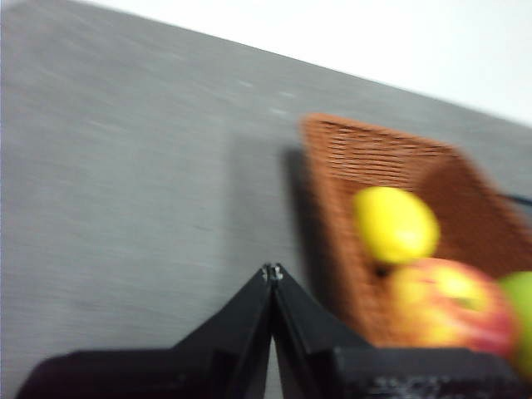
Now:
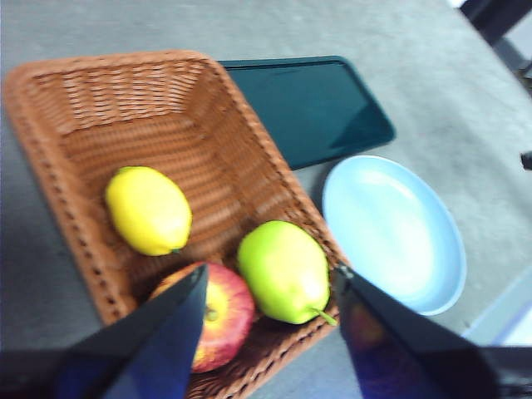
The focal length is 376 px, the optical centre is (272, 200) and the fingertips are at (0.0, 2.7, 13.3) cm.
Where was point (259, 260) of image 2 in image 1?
[519, 294]
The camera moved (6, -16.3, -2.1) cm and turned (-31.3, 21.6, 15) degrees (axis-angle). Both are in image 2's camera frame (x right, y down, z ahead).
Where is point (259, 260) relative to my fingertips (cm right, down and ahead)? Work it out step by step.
Same point in image 1: (519, 294)
Lens distortion: small
Corrected for the turn = (519, 294) rotated by (31.3, -21.6, -15) degrees = (344, 40)
Parallax in y = 40 − 260 = -220 px
Pixels from centre = 40 − 200 = -160 px
Depth = (focal length × move down − pixels from centre × move ahead) ÷ parallax = (376 × (-16.3) − (-160) × (-2.1)) ÷ (-220) = (-6128.8 − 336) ÷ (-220) = -6464.8 ÷ (-220) = 29.4 cm
Right of the camera = (x − centre x) × depth ÷ focal length = (259 − 272) × 29.4 ÷ 376 = -1.0 cm
Down from the camera = (y − centre y) × depth ÷ focal length = (260 − 200) × 29.4 ÷ 376 = 4.7 cm
From the fingertips = (right, down, depth) − fingertips = (-1.0, 4.7, 29.4) − (0.0, 2.7, 13.3) = (-1.0, 2.0, 16.1) cm
Between the fingers? no
